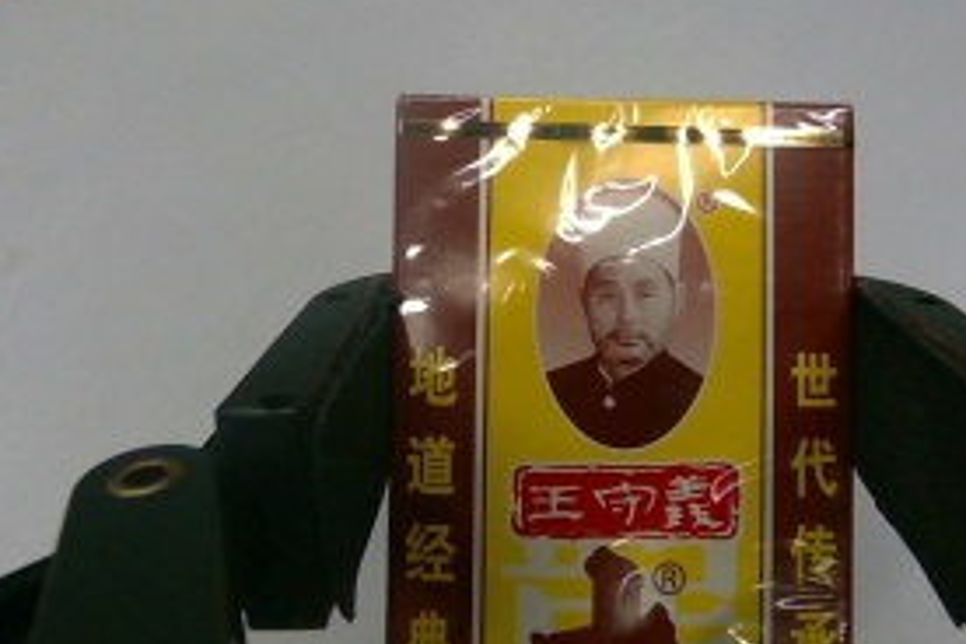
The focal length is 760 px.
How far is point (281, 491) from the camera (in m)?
0.066
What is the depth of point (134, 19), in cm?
26.5
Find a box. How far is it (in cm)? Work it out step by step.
Location: (621, 264)
Edge pixels: (398, 400), (849, 407)
Span in pixels = √((849 − 398)² + (407 − 400)²) = 451 px
Physical span ≈ 5.3 cm
Distance = focal length × physical span / span in pixels = 760 × 5.3 / 451 = 8.9 cm
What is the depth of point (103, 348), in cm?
19.6
